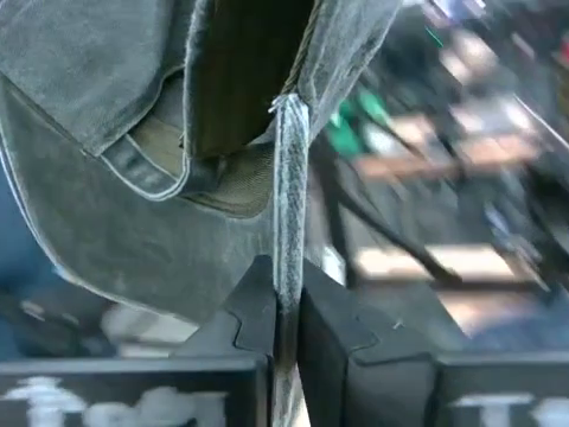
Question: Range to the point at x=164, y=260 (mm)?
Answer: 160 mm

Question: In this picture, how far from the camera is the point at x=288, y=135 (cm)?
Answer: 7.5 cm

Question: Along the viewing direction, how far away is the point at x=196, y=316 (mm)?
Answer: 157 mm

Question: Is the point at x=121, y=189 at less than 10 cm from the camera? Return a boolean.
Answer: false

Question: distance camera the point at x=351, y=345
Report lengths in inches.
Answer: 2.4 in

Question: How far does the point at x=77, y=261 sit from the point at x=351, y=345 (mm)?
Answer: 130 mm

